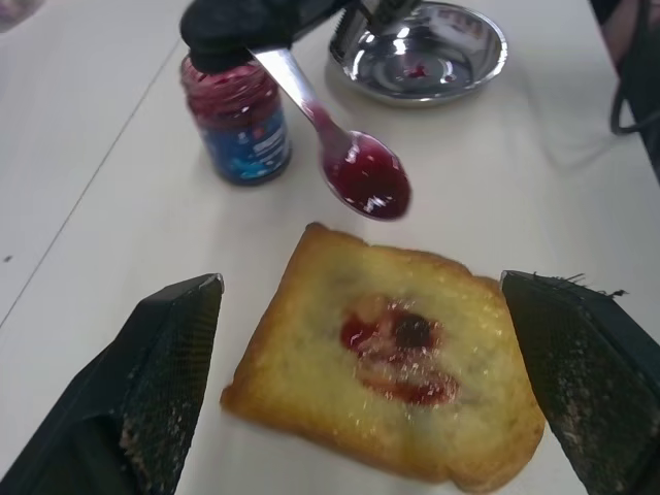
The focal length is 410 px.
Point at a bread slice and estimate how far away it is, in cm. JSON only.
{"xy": [387, 397], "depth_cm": 18.0}
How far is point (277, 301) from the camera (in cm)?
21.3
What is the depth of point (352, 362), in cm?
19.0
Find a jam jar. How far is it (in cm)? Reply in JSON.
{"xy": [237, 119], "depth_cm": 24.2}
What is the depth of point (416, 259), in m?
0.217
